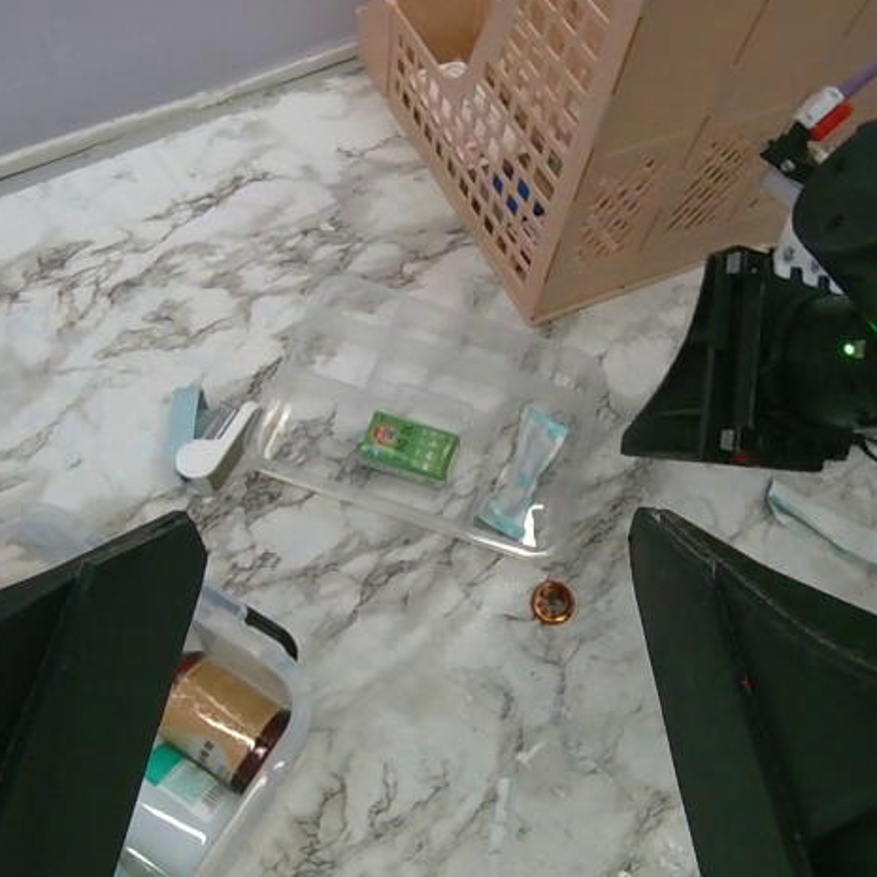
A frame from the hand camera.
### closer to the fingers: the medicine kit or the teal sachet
medicine kit

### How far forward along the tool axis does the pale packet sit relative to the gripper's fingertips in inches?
7.3

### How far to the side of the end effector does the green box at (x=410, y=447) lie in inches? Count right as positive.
-0.6

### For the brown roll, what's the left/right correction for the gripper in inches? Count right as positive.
-4.1

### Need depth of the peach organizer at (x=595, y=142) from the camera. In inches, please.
15.6

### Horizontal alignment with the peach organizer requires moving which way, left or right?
right

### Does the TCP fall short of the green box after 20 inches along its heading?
no

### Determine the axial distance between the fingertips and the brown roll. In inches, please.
1.8

